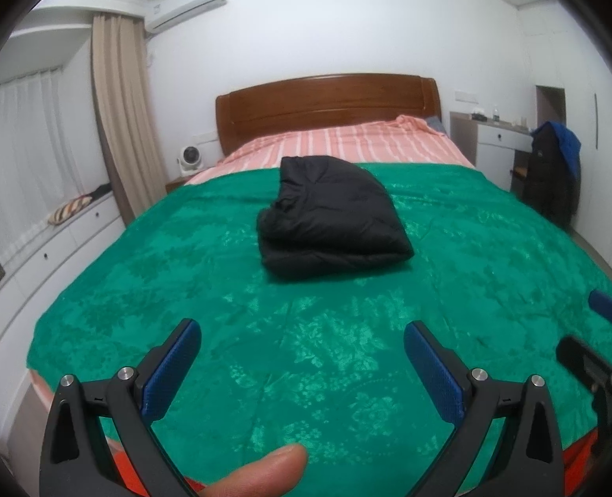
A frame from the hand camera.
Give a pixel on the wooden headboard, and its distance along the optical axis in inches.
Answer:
[327, 104], 64.7 inches
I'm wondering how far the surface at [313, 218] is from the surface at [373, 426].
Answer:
11.7 inches.
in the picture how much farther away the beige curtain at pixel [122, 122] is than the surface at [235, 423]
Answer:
48.2 inches.
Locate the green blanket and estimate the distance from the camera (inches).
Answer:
[303, 365], 10.6 inches
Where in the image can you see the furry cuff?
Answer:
I don't see a furry cuff.
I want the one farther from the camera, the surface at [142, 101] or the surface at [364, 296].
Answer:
The surface at [142, 101].
